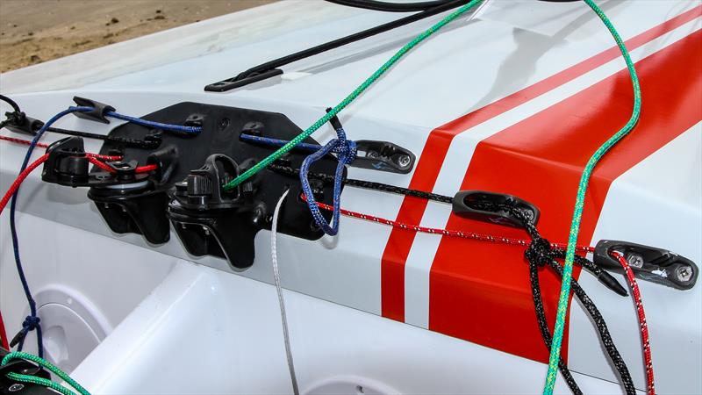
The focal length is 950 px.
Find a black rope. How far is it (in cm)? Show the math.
Position in the image: (111, 139)
Edge pixels: (46, 129), (159, 145)
Size in pixels = √((159 - 46)² + (145 - 129)²) = 114 px
True size ≈ 12.2 cm
Distance from the camera = focal length × true size / size in pixels = 950 × 12.2 / 114 = 101.7 cm
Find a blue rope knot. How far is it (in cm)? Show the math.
Position in the image: (343, 159)
Edge pixels: (319, 226), (339, 127)
Size in pixels = √((339 - 319)² + (226 - 127)²) = 101 px
True size ≈ 9.4 cm
Distance from the camera = focal length × true size / size in pixels = 950 × 9.4 / 101 = 88.4 cm
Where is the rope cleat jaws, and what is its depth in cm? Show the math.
Position in the image: (648, 263)
Edge pixels: (595, 248), (697, 276)
Size in pixels = √((697 - 595)² + (276 - 248)²) = 106 px
True size ≈ 8.6 cm
Distance from the camera = focal length × true size / size in pixels = 950 × 8.6 / 106 = 77.1 cm
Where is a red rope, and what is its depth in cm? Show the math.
Position in the image: (444, 232)
Edge pixels: (302, 197), (594, 250)
Size in pixels = √((594 - 302)² + (250 - 197)²) = 297 px
True size ≈ 25.9 cm
Distance from the camera = focal length × true size / size in pixels = 950 × 25.9 / 297 = 82.8 cm
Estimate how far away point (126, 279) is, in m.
1.084
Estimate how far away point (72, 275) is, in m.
1.132
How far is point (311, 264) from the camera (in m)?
0.926
